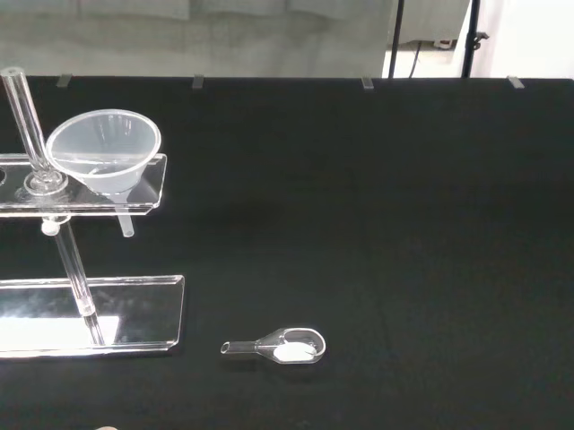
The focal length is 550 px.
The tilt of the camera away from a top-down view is 49°.
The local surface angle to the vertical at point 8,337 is 90°.
